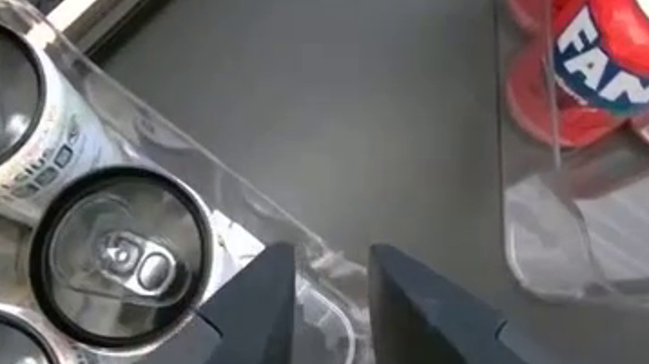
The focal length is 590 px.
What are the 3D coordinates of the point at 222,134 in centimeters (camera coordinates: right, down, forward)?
(-6.2, -2.8, 34.6)

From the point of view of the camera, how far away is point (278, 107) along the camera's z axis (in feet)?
1.160

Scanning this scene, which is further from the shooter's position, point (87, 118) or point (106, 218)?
point (87, 118)

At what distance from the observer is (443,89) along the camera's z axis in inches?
14.38

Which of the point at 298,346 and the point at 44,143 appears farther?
the point at 298,346

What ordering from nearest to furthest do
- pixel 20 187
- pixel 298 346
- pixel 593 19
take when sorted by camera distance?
1. pixel 20 187
2. pixel 593 19
3. pixel 298 346

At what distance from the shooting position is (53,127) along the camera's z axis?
0.601ft

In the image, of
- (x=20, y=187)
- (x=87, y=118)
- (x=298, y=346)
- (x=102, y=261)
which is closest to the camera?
(x=102, y=261)

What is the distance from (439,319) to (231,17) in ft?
1.056

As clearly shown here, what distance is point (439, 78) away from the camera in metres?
0.367

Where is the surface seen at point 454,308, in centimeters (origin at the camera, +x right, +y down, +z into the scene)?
(1.7, 1.7, 8.0)

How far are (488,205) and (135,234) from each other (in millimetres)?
235

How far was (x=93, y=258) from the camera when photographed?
6.54 inches

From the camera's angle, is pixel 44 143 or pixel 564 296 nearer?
pixel 44 143

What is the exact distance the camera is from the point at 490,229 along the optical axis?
34.7cm

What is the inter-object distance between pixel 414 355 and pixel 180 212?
110 mm

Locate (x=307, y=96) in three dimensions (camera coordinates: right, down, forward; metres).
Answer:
(-0.011, -0.052, 0.357)

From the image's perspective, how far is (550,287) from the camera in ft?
1.123

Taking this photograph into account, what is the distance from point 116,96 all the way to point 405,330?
0.305 m

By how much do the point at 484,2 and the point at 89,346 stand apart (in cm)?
32.2

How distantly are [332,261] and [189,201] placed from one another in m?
0.168

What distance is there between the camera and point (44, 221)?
16.9 centimetres

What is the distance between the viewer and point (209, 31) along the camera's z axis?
36.2cm
